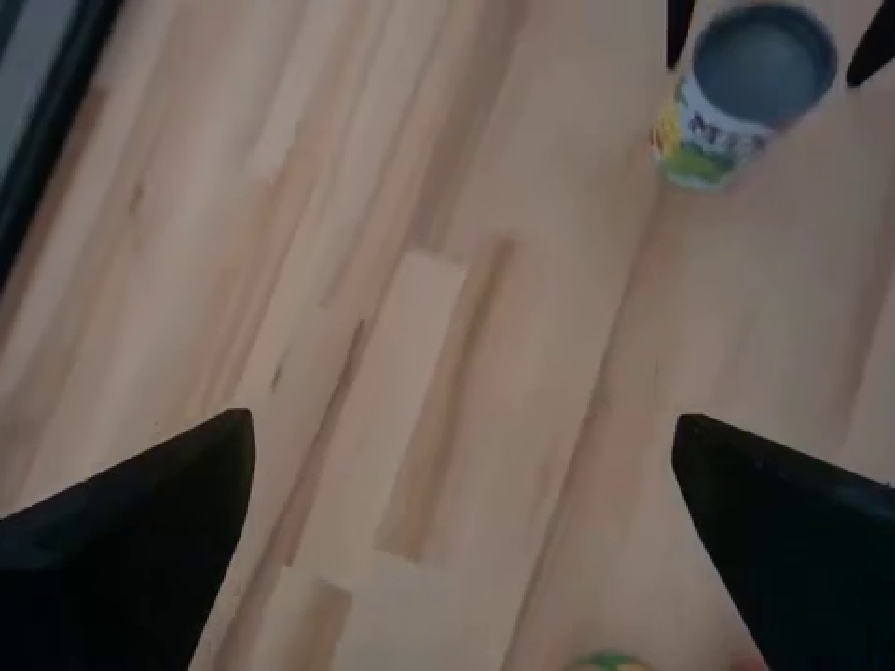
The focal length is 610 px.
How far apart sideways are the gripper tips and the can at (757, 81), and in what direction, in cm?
14.9 cm to the right
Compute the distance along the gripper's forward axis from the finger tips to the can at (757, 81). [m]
0.215 m
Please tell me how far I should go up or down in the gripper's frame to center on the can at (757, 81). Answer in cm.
7.5 cm up
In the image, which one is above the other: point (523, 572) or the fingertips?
the fingertips
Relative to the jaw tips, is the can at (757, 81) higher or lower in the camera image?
higher
